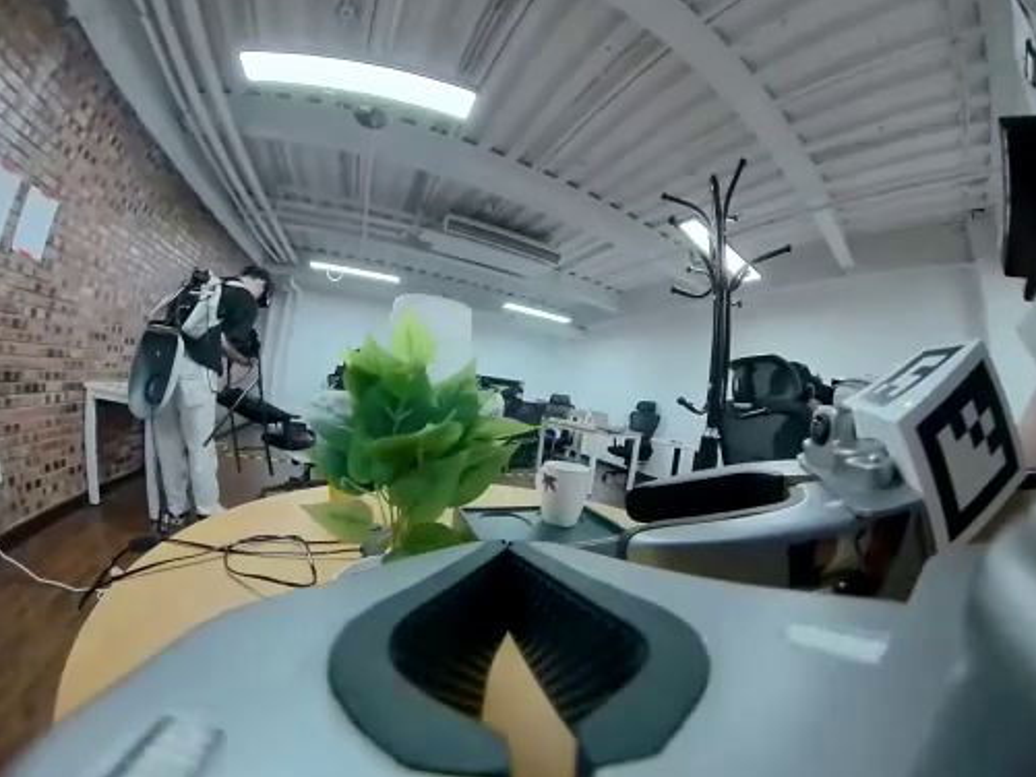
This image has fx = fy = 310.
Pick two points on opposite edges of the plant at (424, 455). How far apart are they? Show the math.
Actual span ~ 12.4 cm
Edges: (346, 375), (468, 501)
Span in pixels = sqrt((468 - 346)**2 + (501 - 375)**2) = 175 px
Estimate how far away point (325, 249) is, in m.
4.28
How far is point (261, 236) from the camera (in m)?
3.03
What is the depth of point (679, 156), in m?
1.85
